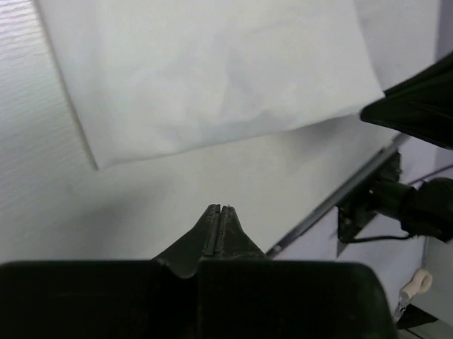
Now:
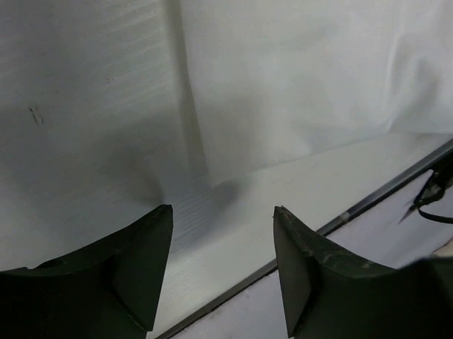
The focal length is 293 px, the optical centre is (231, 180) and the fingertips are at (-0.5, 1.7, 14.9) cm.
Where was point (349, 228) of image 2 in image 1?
[283, 259]
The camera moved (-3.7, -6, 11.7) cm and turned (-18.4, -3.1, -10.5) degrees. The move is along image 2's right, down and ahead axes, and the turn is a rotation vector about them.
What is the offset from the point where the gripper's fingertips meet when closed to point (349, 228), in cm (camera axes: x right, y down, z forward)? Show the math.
Match in image 1: (283, 259)
Lens distortion: small
Corrected for the turn = (283, 259) rotated by (18.4, 3.1, 10.5) degrees = (291, 173)
Parallax in x = 291 - 349 = -58 px
Pixels from centre = 291 - 231 = 60 px
Depth = (focal length * move right - pixels from centre * move ahead) / parallax = (293 * (-3.7) - 60 * 11.7) / (-58) = (-1084.1 - 702) / (-58) = -1786.1 / (-58) = 30.8 cm
Right of the camera = (x - centre x) * depth / focal length = (349 - 231) * 30.8 / 293 = 12.4 cm
Down from the camera = (y - centre y) * depth / focal length = (228 - 180) * 30.8 / 293 = 5.0 cm
Offset = (right, down, depth) - fingertips = (12.4, 5.0, 30.8) - (-0.5, 1.7, 14.9) = (12.9, 3.3, 15.9) cm
Would the fingertips close on that exact spot? no
